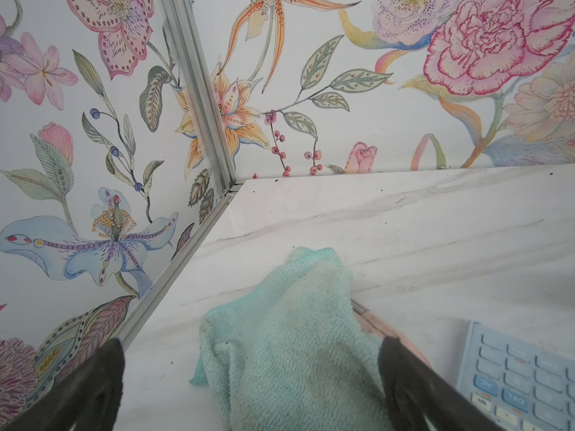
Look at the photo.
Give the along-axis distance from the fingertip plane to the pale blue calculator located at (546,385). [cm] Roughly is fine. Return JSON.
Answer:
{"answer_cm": 3}
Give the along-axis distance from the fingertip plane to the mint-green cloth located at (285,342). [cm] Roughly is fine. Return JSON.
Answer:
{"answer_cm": 4}
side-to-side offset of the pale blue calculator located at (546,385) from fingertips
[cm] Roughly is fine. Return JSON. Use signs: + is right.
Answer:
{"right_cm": 17}
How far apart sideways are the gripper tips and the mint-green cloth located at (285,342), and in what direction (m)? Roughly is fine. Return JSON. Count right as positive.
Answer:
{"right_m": 0.02}
